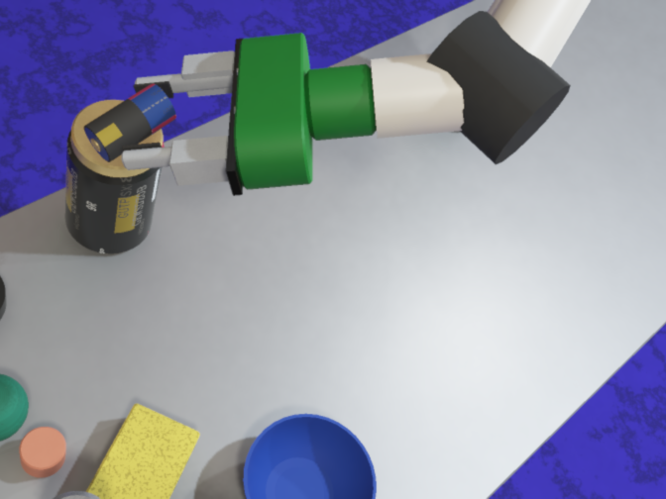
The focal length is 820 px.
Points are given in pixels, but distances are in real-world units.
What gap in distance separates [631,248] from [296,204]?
432 millimetres

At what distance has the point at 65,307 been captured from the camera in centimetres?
77.3

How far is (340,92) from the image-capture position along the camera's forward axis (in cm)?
47.2

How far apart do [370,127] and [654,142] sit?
793 millimetres

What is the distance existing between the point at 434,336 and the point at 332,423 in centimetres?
18.4

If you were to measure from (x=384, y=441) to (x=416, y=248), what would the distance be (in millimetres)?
235

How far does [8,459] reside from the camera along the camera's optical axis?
689 mm

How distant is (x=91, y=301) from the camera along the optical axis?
78.3 cm

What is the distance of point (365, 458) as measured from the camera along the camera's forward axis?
0.734m

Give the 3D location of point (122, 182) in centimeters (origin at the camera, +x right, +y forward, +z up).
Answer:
(-18.4, 71.3, 5.8)

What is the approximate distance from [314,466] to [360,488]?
0.049 meters

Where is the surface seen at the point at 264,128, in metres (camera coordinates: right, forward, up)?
(-0.038, 0.454, 0.067)

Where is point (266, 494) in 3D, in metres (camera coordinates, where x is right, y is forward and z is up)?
(-0.060, 0.730, -0.219)

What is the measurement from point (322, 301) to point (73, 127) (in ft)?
1.002

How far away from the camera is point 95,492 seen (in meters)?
0.661

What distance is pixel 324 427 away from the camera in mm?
746

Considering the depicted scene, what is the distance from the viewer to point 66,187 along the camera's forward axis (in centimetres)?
76.0

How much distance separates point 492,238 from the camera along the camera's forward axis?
967mm

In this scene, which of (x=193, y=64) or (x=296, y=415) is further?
(x=296, y=415)
